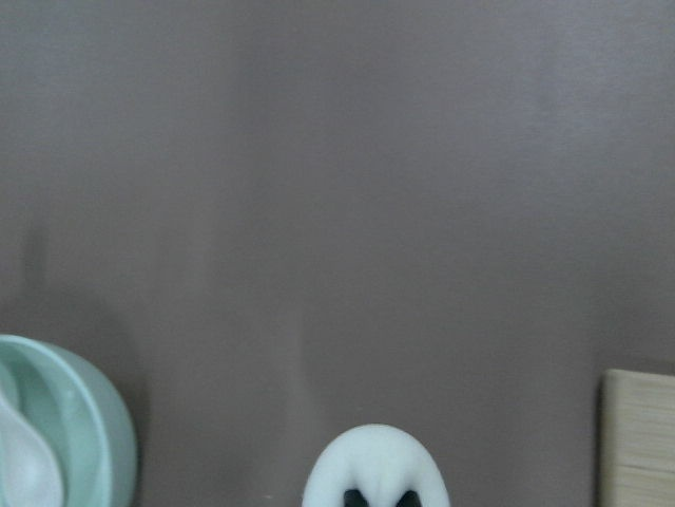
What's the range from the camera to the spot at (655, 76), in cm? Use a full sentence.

From the lens, the spot at (655, 76) is about 25.8 centimetres away.

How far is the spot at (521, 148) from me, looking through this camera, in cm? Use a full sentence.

The camera sees the spot at (521, 148) at a depth of 26.6 centimetres.

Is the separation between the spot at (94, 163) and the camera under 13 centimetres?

No

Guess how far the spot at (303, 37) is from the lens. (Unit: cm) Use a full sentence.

From the viewpoint of this photo, the spot at (303, 37) is 30.2 centimetres away.

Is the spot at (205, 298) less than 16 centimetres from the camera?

No

